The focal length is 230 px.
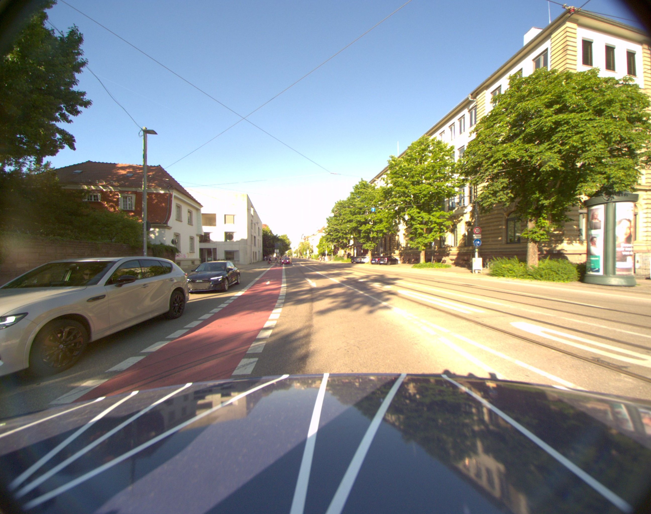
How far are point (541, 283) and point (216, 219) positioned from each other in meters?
46.1

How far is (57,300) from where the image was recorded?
3.52 m

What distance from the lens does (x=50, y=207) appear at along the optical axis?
1152 centimetres

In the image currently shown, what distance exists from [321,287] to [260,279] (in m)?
6.69

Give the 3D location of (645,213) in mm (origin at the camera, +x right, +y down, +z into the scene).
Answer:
(26216, -3762, 18817)

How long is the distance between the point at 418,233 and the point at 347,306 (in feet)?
68.0

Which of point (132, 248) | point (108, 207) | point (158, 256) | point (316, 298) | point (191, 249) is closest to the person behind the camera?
point (316, 298)

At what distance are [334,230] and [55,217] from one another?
158 ft

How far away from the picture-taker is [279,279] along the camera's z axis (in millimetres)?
16004

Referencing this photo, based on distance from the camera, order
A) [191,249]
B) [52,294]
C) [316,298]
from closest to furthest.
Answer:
[52,294] < [316,298] < [191,249]

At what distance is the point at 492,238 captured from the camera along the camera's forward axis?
23088mm

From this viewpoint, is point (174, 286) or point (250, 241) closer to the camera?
point (174, 286)

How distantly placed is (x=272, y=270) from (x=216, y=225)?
78.4ft

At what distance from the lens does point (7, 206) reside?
33.4ft

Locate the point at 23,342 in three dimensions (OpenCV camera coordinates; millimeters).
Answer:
(-3748, 1027, 2830)

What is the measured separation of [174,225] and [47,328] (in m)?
23.3

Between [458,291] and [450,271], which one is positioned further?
[450,271]

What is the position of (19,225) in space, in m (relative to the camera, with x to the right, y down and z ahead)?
(-15.32, -1.68, 11.39)

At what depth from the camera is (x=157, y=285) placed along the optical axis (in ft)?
18.0

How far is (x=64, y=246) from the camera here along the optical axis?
10.4 meters

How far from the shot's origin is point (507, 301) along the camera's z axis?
802 centimetres

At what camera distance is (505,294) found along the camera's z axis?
30.5ft

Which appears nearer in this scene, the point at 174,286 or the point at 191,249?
the point at 174,286
